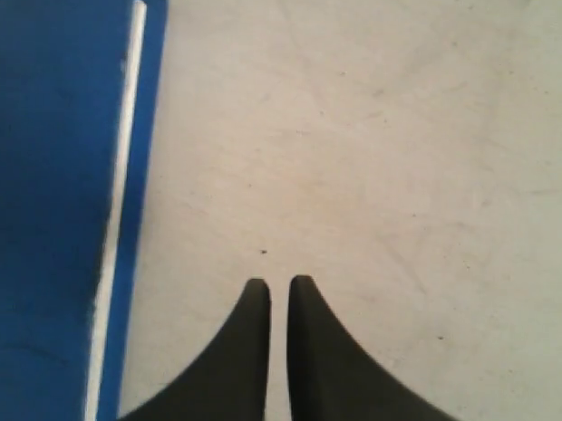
(1) Looking at this photo, what's the depth of the surface at (x=19, y=196), in inches? Tell me briefly.
Solution: Depth: 5.9 inches.
(2) how far away is the surface at (x=524, y=25) from the camera in this shot
(in inches) Tell me briefly.
Solution: Roughly 5.4 inches from the viewpoint.
(3) What's the camera's distance to the surface at (x=177, y=204), in inches? Tell me briefly.
Solution: I'd say 5.8 inches.
(4) How far from the camera would you say the surface at (x=405, y=110) is, in inches? Tell me briefly.
Solution: I'd estimate 5.5 inches.
(5) Give the depth of the surface at (x=61, y=210) relative to the camera. (in inches) Tell me briefly.
Solution: 5.9 inches, roughly.
(6) Compute the depth of the surface at (x=175, y=150) in camera coordinates. (in inches) Tell me briefly.
Solution: About 5.7 inches.
(7) Quick one: depth of the surface at (x=329, y=61), in inches? Tell me briefly.
Solution: Maybe 5.5 inches.
